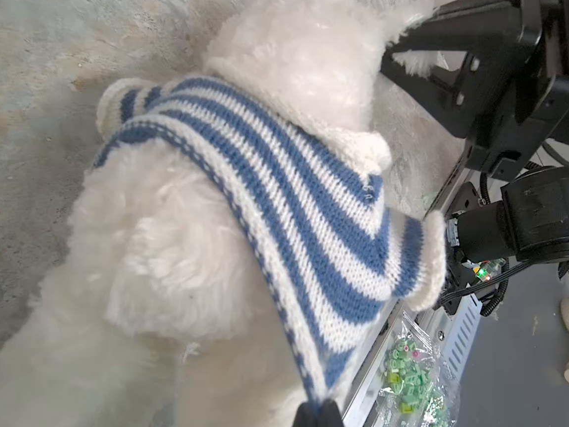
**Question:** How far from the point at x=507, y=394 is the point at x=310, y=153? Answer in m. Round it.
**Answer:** 0.45 metres

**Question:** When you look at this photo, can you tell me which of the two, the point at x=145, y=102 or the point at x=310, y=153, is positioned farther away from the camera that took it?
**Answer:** The point at x=145, y=102

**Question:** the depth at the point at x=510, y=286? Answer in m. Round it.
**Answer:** 0.47 metres

